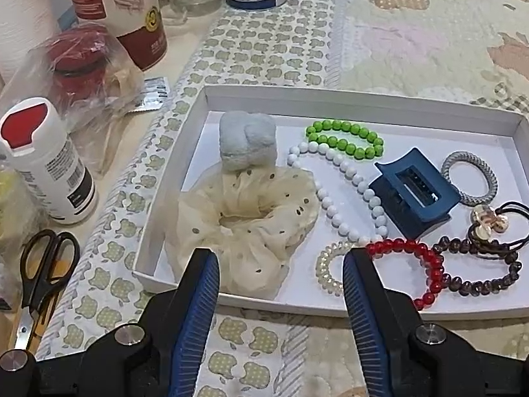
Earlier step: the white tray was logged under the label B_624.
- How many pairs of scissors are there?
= One pair
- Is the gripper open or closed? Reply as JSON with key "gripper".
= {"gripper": "open"}
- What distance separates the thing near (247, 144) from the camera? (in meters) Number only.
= 0.297
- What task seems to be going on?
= Picking or sorting hair accessories and bracelets
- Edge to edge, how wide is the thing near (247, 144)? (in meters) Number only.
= 0.043
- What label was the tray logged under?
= The tray was logged under the label B_624.
